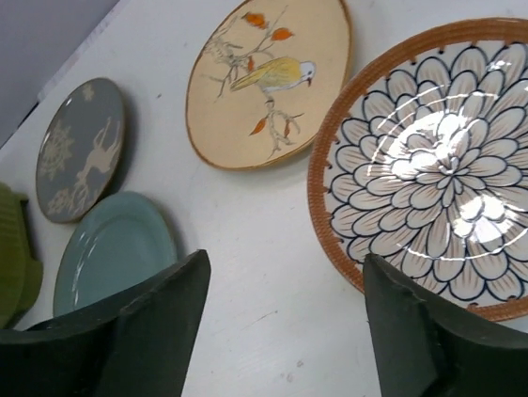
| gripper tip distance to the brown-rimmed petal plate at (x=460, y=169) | 17.0 cm. |
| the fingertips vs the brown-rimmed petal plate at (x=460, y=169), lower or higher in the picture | Lower. |
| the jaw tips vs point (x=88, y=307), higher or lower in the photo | Higher. |
